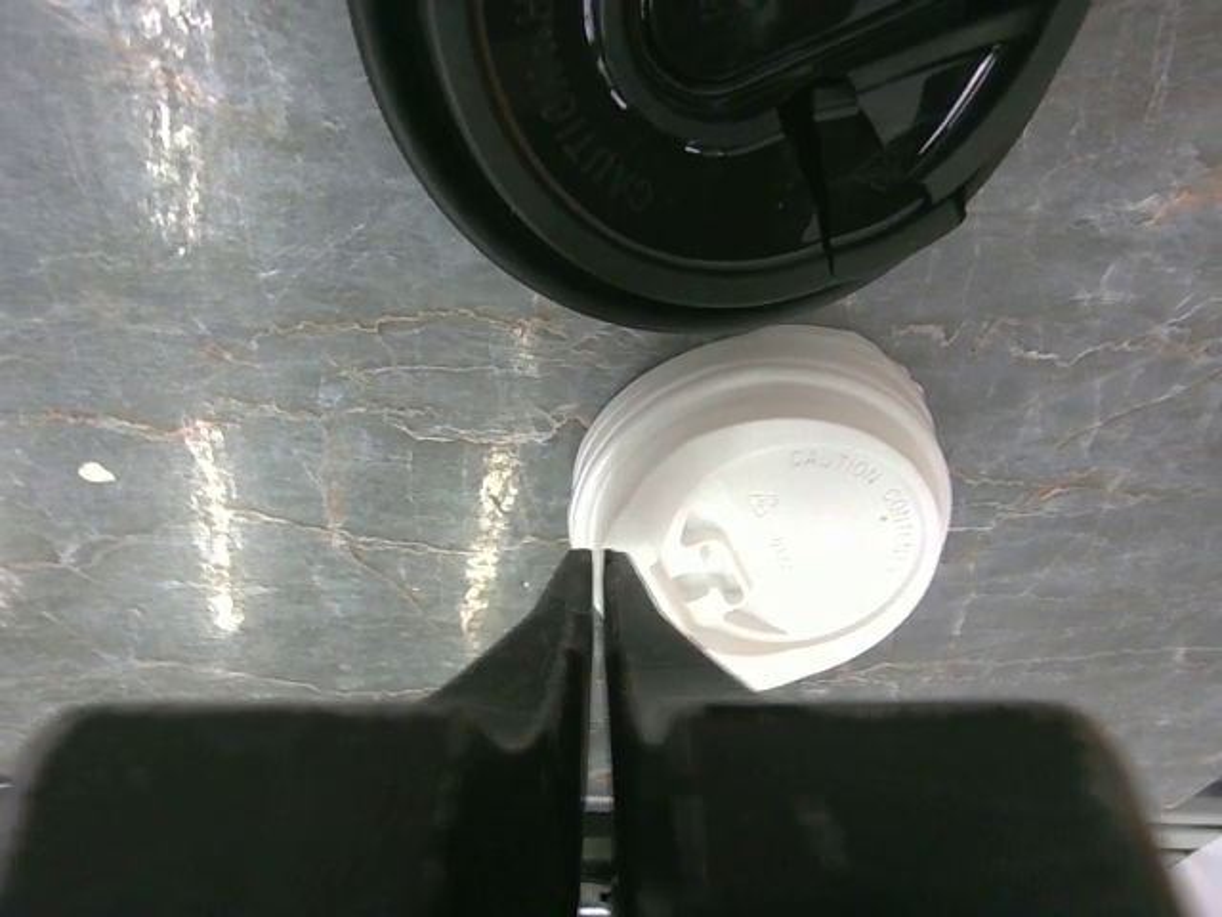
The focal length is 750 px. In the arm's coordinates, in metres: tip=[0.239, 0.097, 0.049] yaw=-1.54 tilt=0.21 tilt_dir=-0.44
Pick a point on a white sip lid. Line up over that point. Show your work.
White sip lid: pixel (766, 476)
Where the gripper would land: (588, 484)
Error right in the image ≈ 0.036 m
Error up in the image ≈ 0.009 m
Image right, in the arm's axes = (cos(yaw), sin(yaw)) = (cos(-1.54), sin(-1.54)) = (0.031, -1.000)
Image up, in the arm's axes = (-sin(yaw), cos(yaw)) = (1.000, 0.031)
Move = error right * image right + error up * image up = 0.036 * (0.031, -1.000) + 0.009 * (1.000, 0.031) = (0.010, -0.036) m
Goal = tip + move = (0.239, 0.097) + (0.010, -0.036) = (0.249, 0.061) m
Distance to move = sqrt(0.010^2 + (-0.036)^2) = 0.037 m
Lined up already (within 0.02 m)? 0.037 >= 0.02, so no
